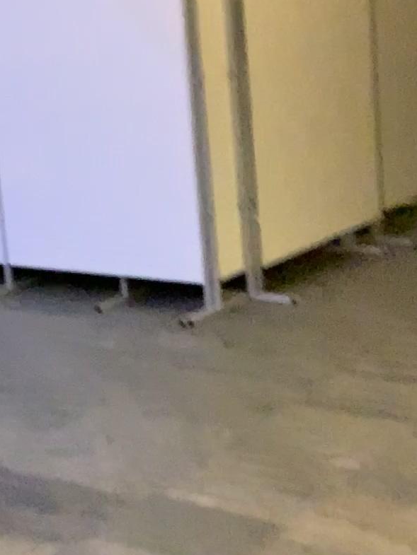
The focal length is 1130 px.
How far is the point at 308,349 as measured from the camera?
463 centimetres

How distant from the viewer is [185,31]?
15.7ft

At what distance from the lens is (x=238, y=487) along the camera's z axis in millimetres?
3368

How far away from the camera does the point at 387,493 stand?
10.8 ft

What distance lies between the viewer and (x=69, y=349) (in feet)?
15.8

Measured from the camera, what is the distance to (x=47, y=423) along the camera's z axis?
13.1 feet

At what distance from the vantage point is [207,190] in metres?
4.94

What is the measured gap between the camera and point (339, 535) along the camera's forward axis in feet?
9.96
